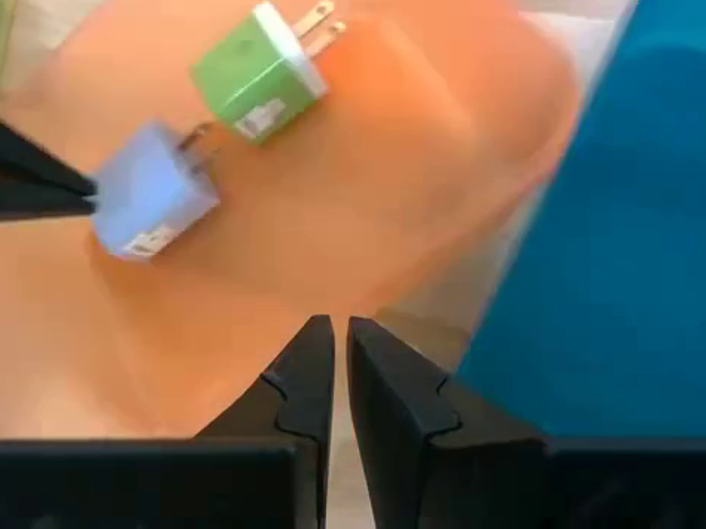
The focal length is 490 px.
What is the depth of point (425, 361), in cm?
8.2
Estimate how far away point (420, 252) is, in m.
0.188
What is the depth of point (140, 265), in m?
0.226
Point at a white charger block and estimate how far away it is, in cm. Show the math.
Pixel: (157, 195)
Opposite edges: (97, 233), (190, 158)
Span in pixels = √((190 − 97)² + (233 − 158)²) = 119 px
True span ≈ 4.8 cm
Depth = focal length × true span / span in pixels = 490 × 4.8 / 119 = 19.8 cm
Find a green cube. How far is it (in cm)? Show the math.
Pixel: (259, 82)
Opposite edges: (215, 112), (299, 43)
Span in pixels = √((299 − 215)² + (112 − 43)²) = 109 px
True span ≈ 3.8 cm
Depth = focal length × true span / span in pixels = 490 × 3.8 / 109 = 17.1 cm
